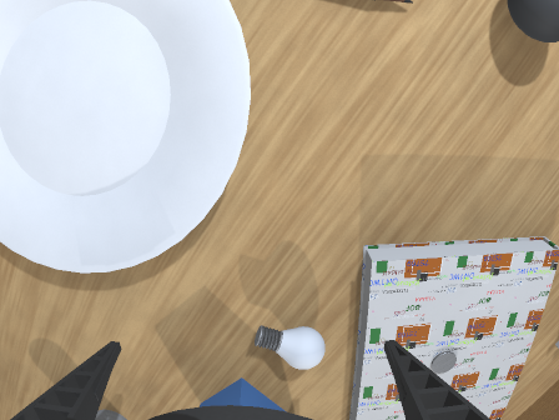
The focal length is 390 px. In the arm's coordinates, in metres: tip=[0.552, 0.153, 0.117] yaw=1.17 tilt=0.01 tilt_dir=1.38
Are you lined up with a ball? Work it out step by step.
Ball: pixel (544, 4)
Where the gripper would land: (255, 253)
Offset right in the image ~ 0.144 m
Offset up in the image ~ 0.150 m
Image right, in the arm's axes = (cos(yaw), sin(yaw)) = (cos(1.17), sin(1.17)) = (0.390, 0.921)
Image up, in the arm's axes = (-sin(yaw), cos(yaw)) = (-0.921, 0.390)
Move = offset right * image right + offset up * image up = 0.144 * (0.390, 0.921) + 0.150 * (-0.921, 0.390) = (-0.082, 0.191) m
New position = tip + move = (0.552, 0.153) + (-0.082, 0.191) = (0.470, 0.344) m
Length of the move = sqrt((-0.082)**2 + 0.191**2) = 0.208 m
Lined up (within 0.02 m)? 0.208 >= 0.02, so no
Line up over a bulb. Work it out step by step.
Bulb: pixel (293, 345)
Where the gripper would land: (255, 253)
Offset right in the image ~ 0.022 m
Offset up in the image ~ -0.052 m
Image right, in the arm's axes = (cos(yaw), sin(yaw)) = (cos(1.17), sin(1.17)) = (0.390, 0.921)
Image up, in the arm's axes = (-sin(yaw), cos(yaw)) = (-0.921, 0.390)
Move = offset right * image right + offset up * image up = 0.022 * (0.390, 0.921) + (-0.052) * (-0.921, 0.390) = (0.056, 0.000) m
New position = tip + move = (0.552, 0.153) + (0.056, 0.000) = (0.608, 0.153) m
Length of the move = sqrt(0.056**2 + 0.000**2) = 0.056 m
Lined up before the move (within 0.02 m)? 0.056 >= 0.02, so no
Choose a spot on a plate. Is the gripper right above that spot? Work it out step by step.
Plate: pixel (92, 105)
Where the gripper would land: (255, 253)
Offset right in the image ~ -0.085 m
Offset up in the image ~ 0.092 m
Image right, in the arm's axes = (cos(yaw), sin(yaw)) = (cos(1.17), sin(1.17)) = (0.390, 0.921)
Image up, in the arm's axes = (-sin(yaw), cos(yaw)) = (-0.921, 0.390)
Move = offset right * image right + offset up * image up = -0.085 * (0.390, 0.921) + 0.092 * (-0.921, 0.390) = (-0.118, -0.042) m
New position = tip + move = (0.552, 0.153) + (-0.118, -0.042) = (0.434, 0.111) m
Length of the move = sqrt((-0.118)**2 + (-0.042)**2) = 0.125 m
Lined up (within 0.02 m)? 0.125 >= 0.02, so no
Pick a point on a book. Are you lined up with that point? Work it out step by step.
Book: pixel (443, 314)
Where the gripper would land: (255, 253)
Offset right in the image ~ 0.116 m
Offset up in the image ~ -0.035 m
Image right, in the arm's axes = (cos(yaw), sin(yaw)) = (cos(1.17), sin(1.17)) = (0.390, 0.921)
Image up, in the arm's axes = (-sin(yaw), cos(yaw)) = (-0.921, 0.390)
Move = offset right * image right + offset up * image up = 0.116 * (0.390, 0.921) + (-0.035) * (-0.921, 0.390) = (0.077, 0.093) m
New position = tip + move = (0.552, 0.153) + (0.077, 0.093) = (0.629, 0.246) m
Length of the move = sqrt(0.077**2 + 0.093**2) = 0.121 m
Lined up (within 0.02 m)? 0.121 >= 0.02, so no
